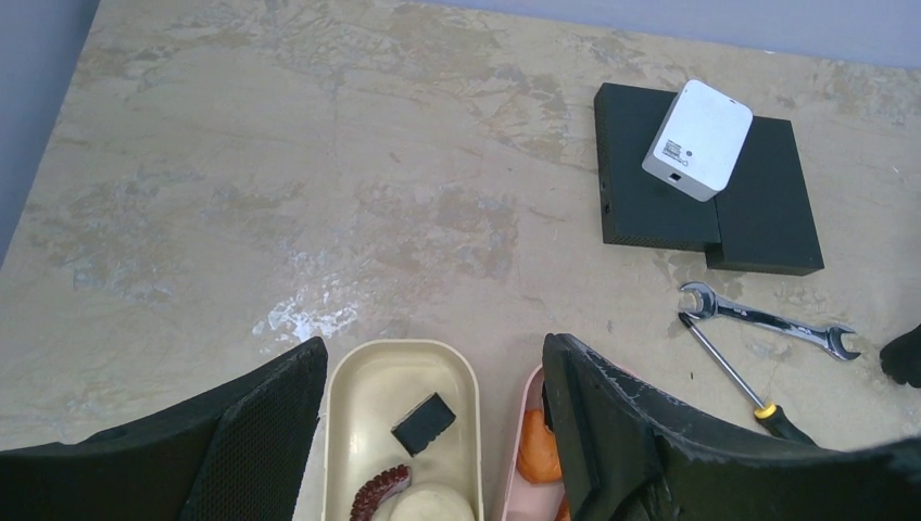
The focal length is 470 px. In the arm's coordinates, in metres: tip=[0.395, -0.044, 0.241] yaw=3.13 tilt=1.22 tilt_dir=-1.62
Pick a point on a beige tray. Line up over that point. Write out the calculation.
Beige tray: at (388, 375)
Where the gripper would land: (422, 397)
Gap right in the image: about -0.026 m
Gap up in the image: about 0.020 m
Image right, in the arm's axes = (cos(yaw), sin(yaw)) = (cos(3.13), sin(3.13)) = (-1.000, 0.012)
Image up, in the arm's axes = (-sin(yaw), cos(yaw)) = (-0.012, -1.000)
Move = gap right * image right + gap up * image up = -0.026 * (-1.000, 0.012) + 0.020 * (-0.012, -1.000) = (0.026, -0.020) m
Target = tip + move = (0.395, -0.044) + (0.026, -0.020) = (0.421, -0.064) m
Length of the move = sqrt(0.026^2 + (-0.020)^2) = 0.033 m
Lined up before moving (within 0.02 m)? 0.033 >= 0.02, so no
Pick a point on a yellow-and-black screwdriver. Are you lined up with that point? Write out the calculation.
Yellow-and-black screwdriver: at (769, 413)
Where the gripper would land: (422, 397)
Gap right in the image: about 0.280 m
Gap up in the image: about -0.006 m
Image right, in the arm's axes = (cos(yaw), sin(yaw)) = (cos(3.13), sin(3.13)) = (-1.000, 0.012)
Image up, in the arm's axes = (-sin(yaw), cos(yaw)) = (-0.012, -1.000)
Move = gap right * image right + gap up * image up = 0.280 * (-1.000, 0.012) + (-0.006) * (-0.012, -1.000) = (-0.280, 0.009) m
Target = tip + move = (0.395, -0.044) + (-0.280, 0.009) = (0.115, -0.035) m
Length of the move = sqrt((-0.280)^2 + 0.009^2) = 0.280 m
Lined up (within 0.02 m)? 0.280 >= 0.02, so no
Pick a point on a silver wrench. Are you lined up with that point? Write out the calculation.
Silver wrench: at (715, 306)
Where the gripper would land: (422, 397)
Gap right in the image: about 0.256 m
Gap up in the image: about 0.085 m
Image right, in the arm's axes = (cos(yaw), sin(yaw)) = (cos(3.13), sin(3.13)) = (-1.000, 0.012)
Image up, in the arm's axes = (-sin(yaw), cos(yaw)) = (-0.012, -1.000)
Move = gap right * image right + gap up * image up = 0.256 * (-1.000, 0.012) + 0.085 * (-0.012, -1.000) = (-0.257, -0.082) m
Target = tip + move = (0.395, -0.044) + (-0.257, -0.082) = (0.138, -0.126) m
Length of the move = sqrt((-0.257)^2 + (-0.082)^2) = 0.270 m
Lined up (within 0.02 m)? 0.270 >= 0.02, so no
